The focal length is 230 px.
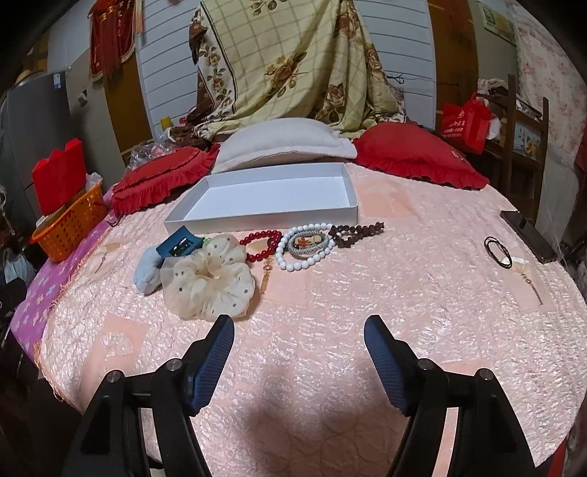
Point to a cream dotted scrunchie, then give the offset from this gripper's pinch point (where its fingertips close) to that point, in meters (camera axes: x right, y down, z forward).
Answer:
[209,283], offset (-0.097, -0.011, 0.111)

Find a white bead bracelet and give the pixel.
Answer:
(297, 266)

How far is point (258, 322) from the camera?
227mm

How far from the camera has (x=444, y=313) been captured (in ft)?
0.66

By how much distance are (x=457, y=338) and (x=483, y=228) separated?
0.26 m

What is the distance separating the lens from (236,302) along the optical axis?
0.740ft

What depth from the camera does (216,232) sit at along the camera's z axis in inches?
14.27

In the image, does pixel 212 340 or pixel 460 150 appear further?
pixel 460 150

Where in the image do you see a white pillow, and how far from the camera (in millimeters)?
(286, 147), 513 millimeters

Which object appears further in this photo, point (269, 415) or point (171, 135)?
point (171, 135)

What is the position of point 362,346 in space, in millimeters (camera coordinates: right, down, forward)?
(62, 80, 193)

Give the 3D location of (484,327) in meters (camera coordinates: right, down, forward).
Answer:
(0.207, 0.074, 0.176)

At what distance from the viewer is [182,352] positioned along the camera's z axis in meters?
0.20

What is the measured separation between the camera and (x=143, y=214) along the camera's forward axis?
0.48 metres

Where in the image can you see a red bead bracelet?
(259, 244)

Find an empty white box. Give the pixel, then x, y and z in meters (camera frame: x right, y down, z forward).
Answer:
(341, 211), at (0.067, -0.072, 0.320)

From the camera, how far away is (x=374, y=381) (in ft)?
0.55

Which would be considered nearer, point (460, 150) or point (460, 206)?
point (460, 206)

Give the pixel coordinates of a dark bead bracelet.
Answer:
[354,233]

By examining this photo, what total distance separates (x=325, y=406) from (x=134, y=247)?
0.43 metres

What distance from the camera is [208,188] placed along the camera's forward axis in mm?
519

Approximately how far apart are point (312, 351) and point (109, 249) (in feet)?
1.59

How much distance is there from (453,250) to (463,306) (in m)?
0.10
